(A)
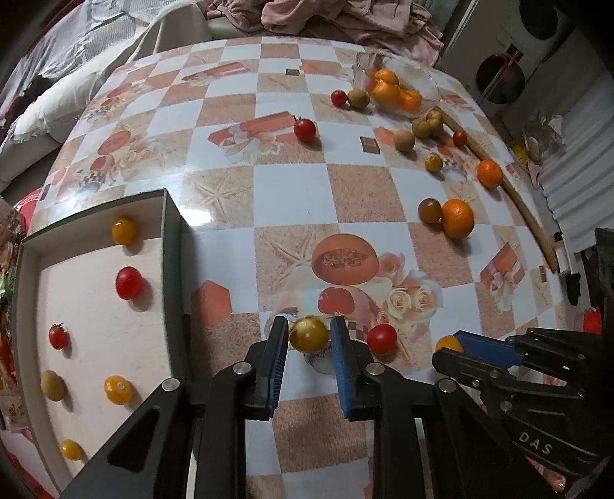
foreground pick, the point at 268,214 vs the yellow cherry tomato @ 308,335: the yellow cherry tomato @ 308,335
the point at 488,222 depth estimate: 22.2 cm
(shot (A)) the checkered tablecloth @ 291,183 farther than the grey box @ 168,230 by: 5.6 cm
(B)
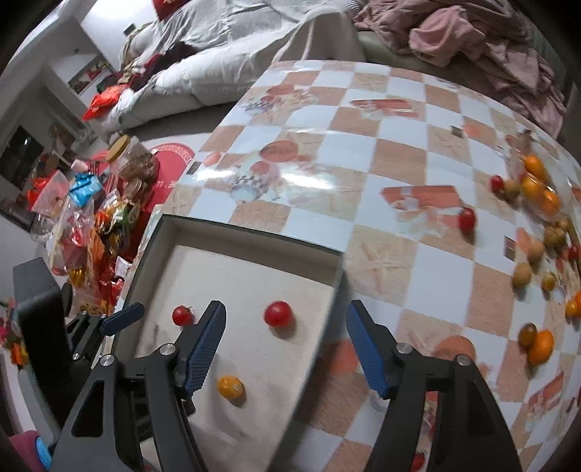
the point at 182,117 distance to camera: 144.1 cm
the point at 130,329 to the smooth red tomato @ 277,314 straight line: 18.9 cm
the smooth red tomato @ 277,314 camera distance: 17.2 cm
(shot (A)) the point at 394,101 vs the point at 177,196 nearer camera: the point at 177,196
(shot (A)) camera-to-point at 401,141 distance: 21.6 cm
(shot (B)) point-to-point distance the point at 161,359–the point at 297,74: 48.1 cm
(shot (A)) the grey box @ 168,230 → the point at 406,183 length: 21.6 cm
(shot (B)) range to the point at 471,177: 18.7 cm
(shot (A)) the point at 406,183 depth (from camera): 21.5 cm
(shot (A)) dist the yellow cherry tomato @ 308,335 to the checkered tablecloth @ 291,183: 12.5 cm
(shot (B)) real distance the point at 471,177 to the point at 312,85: 29.9 cm
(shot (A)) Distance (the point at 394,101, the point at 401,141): 7.2 cm
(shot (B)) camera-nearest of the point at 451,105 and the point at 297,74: the point at 451,105
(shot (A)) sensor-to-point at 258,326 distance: 15.5 cm
